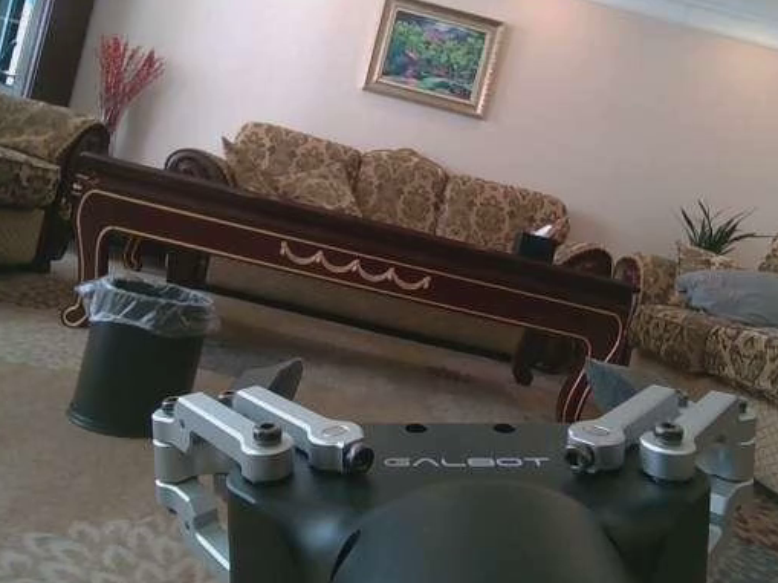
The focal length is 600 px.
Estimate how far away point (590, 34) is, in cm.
391.4
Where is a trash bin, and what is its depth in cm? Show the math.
Pixel: (150, 328)
Edge pixels: (85, 353), (197, 363)
Size in the image = √((197 − 85)² + (363 − 353)²) = 112 px
True size ≈ 20.0 cm
Distance = focal length × true size / size in the image = 600 × 20.0 / 112 = 107.1 cm
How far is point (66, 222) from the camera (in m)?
2.330
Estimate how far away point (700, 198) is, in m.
3.933
